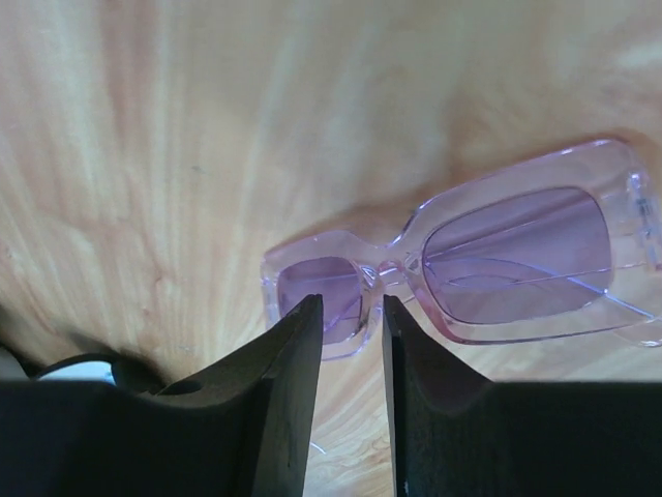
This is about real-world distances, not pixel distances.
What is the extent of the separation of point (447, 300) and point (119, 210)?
15.0 centimetres

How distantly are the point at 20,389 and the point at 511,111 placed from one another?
10.8cm

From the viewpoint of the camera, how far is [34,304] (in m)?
0.362

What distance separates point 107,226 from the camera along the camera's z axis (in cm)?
22.4

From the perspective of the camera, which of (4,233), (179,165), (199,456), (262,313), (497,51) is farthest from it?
(4,233)

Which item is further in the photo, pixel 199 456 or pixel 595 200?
pixel 595 200

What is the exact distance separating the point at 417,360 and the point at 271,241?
10.9cm

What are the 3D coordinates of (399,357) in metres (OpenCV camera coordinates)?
(0.015, 0.023, 0.095)

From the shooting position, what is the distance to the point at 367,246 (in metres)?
0.162

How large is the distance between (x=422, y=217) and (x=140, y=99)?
100mm

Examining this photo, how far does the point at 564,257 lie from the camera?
129 millimetres

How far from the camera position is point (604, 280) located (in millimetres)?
131

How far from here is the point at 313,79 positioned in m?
0.121

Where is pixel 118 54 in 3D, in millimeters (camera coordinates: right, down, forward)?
(-64, -59, 139)

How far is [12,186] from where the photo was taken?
227 millimetres

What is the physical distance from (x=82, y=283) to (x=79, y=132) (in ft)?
0.483

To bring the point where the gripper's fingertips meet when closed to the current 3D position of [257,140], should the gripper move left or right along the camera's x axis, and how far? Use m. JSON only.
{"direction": "left", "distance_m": 0.031}

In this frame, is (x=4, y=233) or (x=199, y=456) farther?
(x=4, y=233)

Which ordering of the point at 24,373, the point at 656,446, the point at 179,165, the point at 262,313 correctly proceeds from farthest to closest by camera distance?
the point at 24,373
the point at 262,313
the point at 179,165
the point at 656,446

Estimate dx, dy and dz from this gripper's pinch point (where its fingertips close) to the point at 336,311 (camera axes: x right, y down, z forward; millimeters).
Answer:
(-5, 6, 25)

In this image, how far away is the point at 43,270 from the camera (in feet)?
0.979

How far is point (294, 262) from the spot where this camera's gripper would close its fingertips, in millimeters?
44

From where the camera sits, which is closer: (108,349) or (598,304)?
(598,304)

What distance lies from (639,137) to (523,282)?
0.186ft

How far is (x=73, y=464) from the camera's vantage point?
0.032m

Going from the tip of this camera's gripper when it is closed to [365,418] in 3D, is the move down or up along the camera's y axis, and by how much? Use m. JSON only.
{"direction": "down", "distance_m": 0.098}

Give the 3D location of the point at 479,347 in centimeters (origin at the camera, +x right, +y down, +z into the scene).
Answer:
(6.5, 4.3, 18.9)
